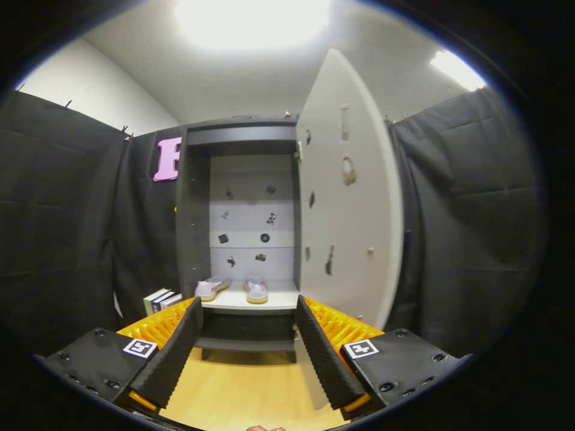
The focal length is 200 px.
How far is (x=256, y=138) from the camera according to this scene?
46.4 centimetres

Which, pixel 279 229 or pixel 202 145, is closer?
pixel 202 145

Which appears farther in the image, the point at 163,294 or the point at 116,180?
the point at 116,180

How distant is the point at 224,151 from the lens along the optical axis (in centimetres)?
60.8

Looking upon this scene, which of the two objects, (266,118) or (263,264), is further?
(263,264)

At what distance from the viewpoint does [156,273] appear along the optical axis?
0.76 metres

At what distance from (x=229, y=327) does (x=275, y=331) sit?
17.2cm

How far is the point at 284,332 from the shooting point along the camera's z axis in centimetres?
58.6

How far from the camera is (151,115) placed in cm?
138.3

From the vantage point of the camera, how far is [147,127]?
1347 millimetres

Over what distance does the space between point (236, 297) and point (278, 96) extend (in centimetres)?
205.6

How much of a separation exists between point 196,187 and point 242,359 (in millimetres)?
724

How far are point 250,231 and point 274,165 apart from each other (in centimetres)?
33.8

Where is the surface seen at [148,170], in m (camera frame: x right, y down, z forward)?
(-0.716, -0.289, 0.823)

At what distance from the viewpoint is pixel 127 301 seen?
690 mm

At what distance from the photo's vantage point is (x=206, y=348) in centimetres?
43.7

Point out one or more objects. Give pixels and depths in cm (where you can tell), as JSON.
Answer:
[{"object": "black cloth wall", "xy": [40, 228]}, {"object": "light shelf", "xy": [241, 301], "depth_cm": 50.9}, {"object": "bright ceiling light", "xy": [253, 20]}, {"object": "cabinet", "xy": [193, 228], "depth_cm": 54.3}, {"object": "wooden floor", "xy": [244, 388]}]

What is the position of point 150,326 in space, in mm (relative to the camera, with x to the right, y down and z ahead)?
(-78, 76, 76)
